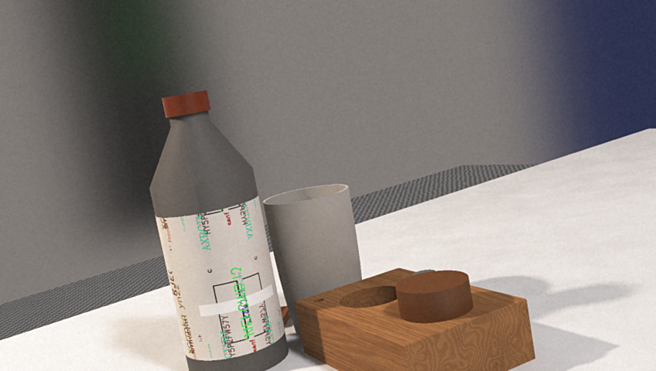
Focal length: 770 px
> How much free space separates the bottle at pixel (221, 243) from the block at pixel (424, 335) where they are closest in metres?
0.012 m
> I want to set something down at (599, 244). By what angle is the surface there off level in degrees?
0°
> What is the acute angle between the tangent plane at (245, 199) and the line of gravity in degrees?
1°
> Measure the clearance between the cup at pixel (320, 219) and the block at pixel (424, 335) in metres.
0.004 m
